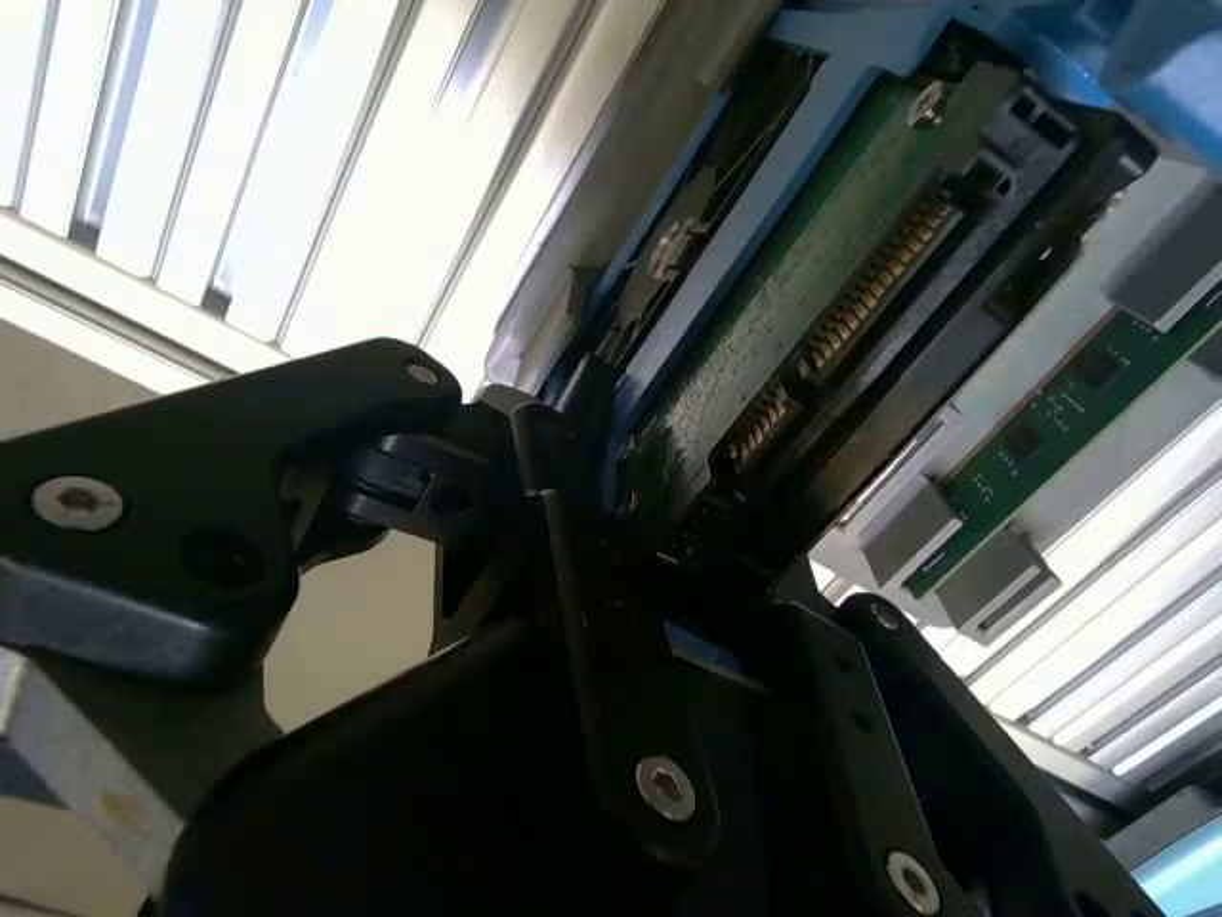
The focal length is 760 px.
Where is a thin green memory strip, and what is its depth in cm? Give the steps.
Position in the image: (1127, 358)
Opposite edges: (1029, 399), (1078, 453)
Size in the image = √((1078 - 1029)² + (453 - 399)²) = 73 px
Real size ≈ 2.1 cm
Distance = focal length · real size / size in the image = 760 · 2.1 / 73 = 21.9 cm
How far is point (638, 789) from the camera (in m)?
0.07
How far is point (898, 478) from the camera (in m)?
0.25
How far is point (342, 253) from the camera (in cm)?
22.9
